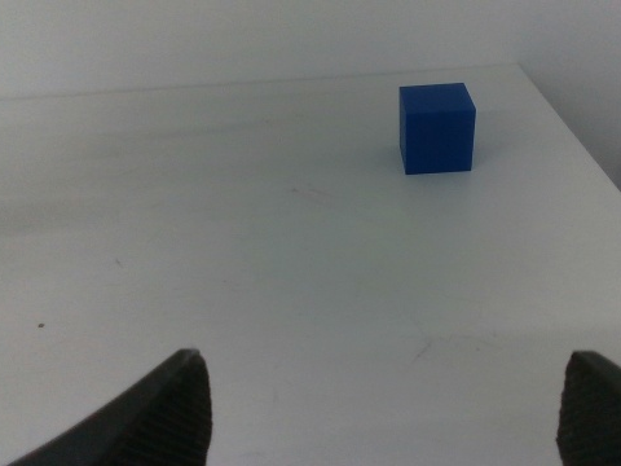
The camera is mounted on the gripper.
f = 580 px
distance from camera to the blue cube in cm?

42.6 cm

Gripper pointing at the blue cube with under 2 cm of offset from its axis?

No

